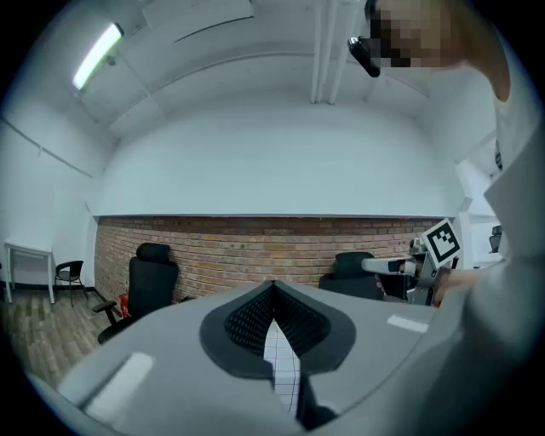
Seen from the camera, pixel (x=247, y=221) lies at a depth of 1.016 m.
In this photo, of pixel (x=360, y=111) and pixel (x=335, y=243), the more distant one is pixel (x=360, y=111).
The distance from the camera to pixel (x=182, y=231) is 1.037 m.
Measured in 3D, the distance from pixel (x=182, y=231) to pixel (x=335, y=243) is 1.309 m.
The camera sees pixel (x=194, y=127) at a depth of 1.191 m.
